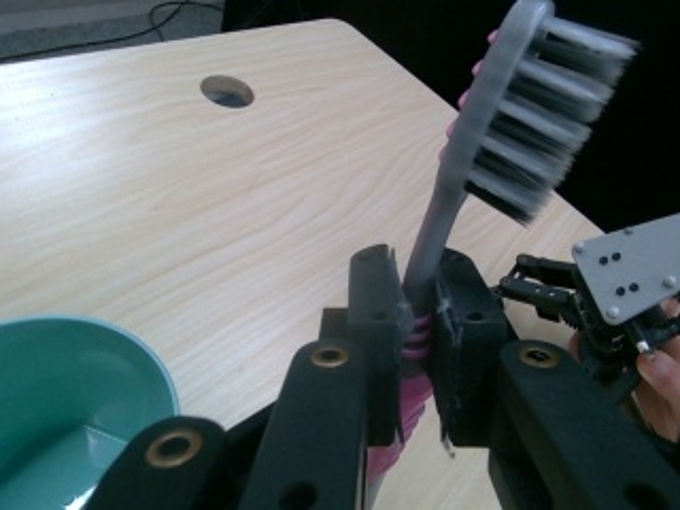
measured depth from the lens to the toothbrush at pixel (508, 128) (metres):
0.077
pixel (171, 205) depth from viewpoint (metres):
0.342
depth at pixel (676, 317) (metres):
0.254
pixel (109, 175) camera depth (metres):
0.340
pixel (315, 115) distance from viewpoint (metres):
0.463
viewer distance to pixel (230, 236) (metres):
0.341
